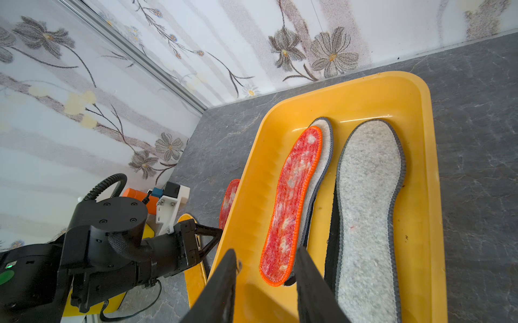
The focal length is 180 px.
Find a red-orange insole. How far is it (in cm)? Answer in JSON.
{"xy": [278, 257], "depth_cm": 25.3}
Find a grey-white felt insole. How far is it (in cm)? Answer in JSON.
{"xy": [371, 169], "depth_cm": 24.6}
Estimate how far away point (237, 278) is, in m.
0.286
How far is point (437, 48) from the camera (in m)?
0.302
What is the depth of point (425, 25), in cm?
28.7
